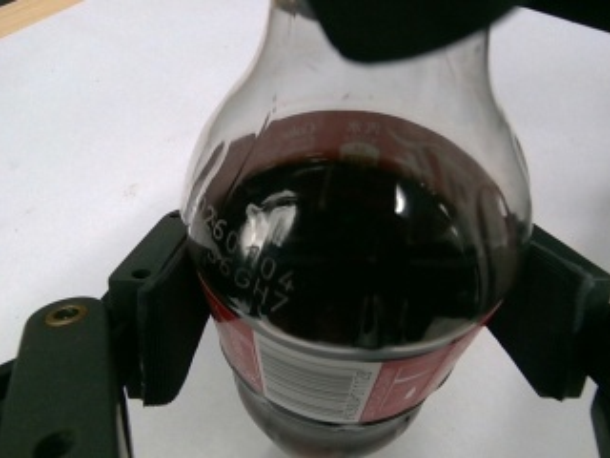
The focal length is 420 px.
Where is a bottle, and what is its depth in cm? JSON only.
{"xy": [357, 205], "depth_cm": 6.7}
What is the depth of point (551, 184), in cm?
26.5
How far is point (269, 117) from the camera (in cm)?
7.2
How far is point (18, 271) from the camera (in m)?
0.218
